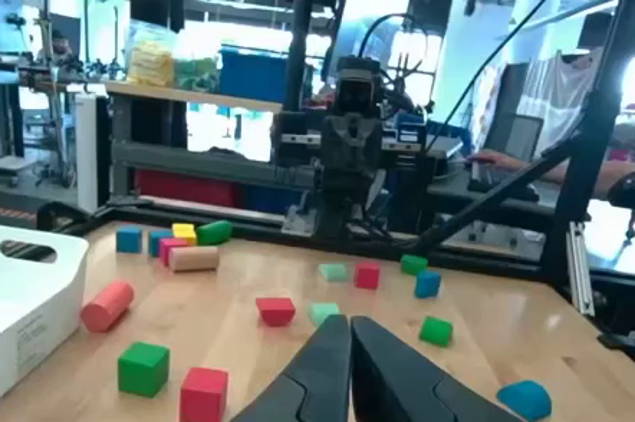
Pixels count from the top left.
Prompt: Which way, left or right, should the green cube at (141, 368) be pushed, as seen from the camera, to bring it to the middle of the picture? Format: JSON
Response: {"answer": "right"}

Prompt: In a mirrored, selfie-style preview of this shot, which way from the red cube at (204, 395) is the red cylinder at (107, 305): left or right? Format: JSON
Response: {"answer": "right"}

Prompt: Hooking the red cube at (204, 395) and towing it rightward across the picture would take it which way, away from the centre or toward the centre? Format: JSON
Response: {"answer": "toward the centre"}

Prompt: If the gripper ignored the item closer to the image's top edge, which of the red cylinder at (107, 305) or the red cube at (204, 395) would it pick? Format: JSON
Response: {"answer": "the red cube"}

Prompt: Looking at a transparency of this image from the side where it reads correctly, is the red cylinder at (107, 305) to the left or right? Format: JSON
Response: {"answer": "left"}

